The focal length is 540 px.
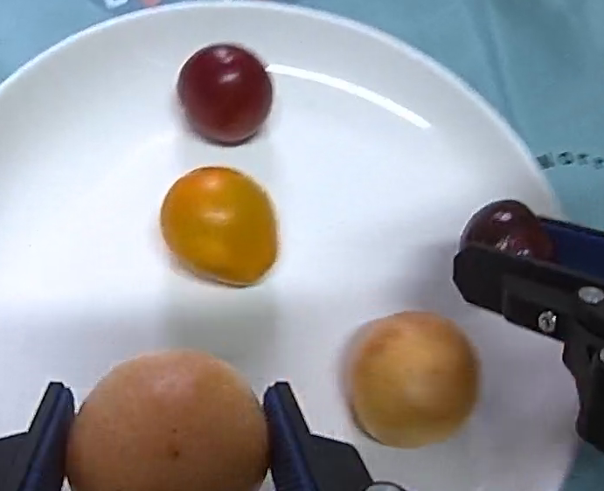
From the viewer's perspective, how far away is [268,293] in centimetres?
19.5

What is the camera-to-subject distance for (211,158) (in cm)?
21.4

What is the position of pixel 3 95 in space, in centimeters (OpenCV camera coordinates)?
(-10.9, -5.8, 17.3)

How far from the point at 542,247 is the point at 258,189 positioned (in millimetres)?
94

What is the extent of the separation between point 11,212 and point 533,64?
0.313 metres

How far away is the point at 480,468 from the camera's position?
0.592 ft

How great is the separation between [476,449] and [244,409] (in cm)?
12.3

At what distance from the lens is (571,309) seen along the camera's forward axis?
11.7cm

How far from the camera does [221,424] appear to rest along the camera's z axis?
9.7 centimetres

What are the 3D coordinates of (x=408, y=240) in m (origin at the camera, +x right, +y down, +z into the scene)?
(0.045, -0.002, 0.221)

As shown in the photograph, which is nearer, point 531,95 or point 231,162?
point 231,162

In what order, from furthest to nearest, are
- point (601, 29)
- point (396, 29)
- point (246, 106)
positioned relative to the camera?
point (601, 29), point (396, 29), point (246, 106)

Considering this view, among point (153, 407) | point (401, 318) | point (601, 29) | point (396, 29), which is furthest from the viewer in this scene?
point (601, 29)

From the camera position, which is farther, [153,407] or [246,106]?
[246,106]

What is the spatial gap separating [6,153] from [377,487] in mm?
171

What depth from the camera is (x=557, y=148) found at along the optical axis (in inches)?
11.16

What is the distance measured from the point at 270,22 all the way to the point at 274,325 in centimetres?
13.3

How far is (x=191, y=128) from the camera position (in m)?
0.217

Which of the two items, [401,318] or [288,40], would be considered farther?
[288,40]

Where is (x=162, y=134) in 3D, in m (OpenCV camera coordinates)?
(-0.056, -0.046, 0.213)

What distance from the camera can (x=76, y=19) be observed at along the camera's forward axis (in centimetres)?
24.3

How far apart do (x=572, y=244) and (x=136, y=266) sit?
0.150 metres

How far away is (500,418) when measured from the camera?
7.52 inches
